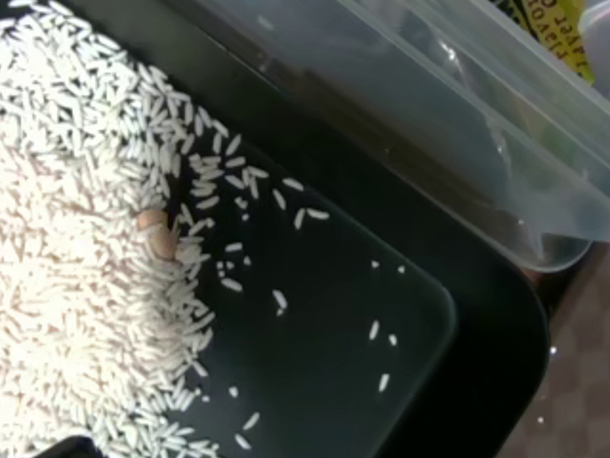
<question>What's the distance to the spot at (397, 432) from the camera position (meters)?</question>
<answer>0.201 meters</answer>
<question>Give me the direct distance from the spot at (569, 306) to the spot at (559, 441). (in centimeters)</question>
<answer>4.9 centimeters</answer>
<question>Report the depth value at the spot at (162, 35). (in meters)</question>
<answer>0.175 meters</answer>
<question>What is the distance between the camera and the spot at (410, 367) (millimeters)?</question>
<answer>202 millimeters</answer>
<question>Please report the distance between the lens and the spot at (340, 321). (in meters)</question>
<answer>0.197 meters</answer>
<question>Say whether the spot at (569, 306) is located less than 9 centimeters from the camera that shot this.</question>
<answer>no</answer>
